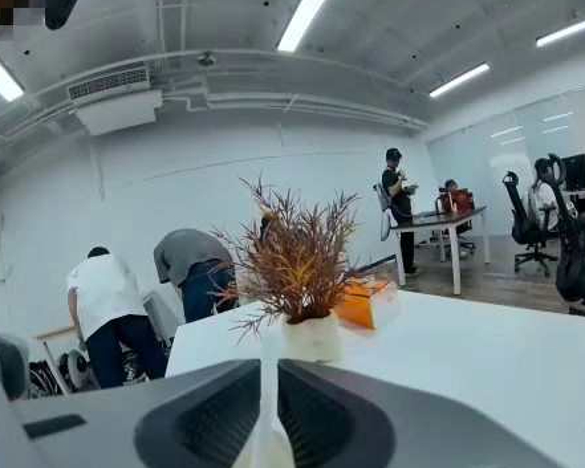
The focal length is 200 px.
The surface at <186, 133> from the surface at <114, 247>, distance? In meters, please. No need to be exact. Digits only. 1.8
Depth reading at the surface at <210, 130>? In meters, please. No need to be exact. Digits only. 2.6
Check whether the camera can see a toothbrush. No.
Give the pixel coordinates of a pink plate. No pink plate in this image.
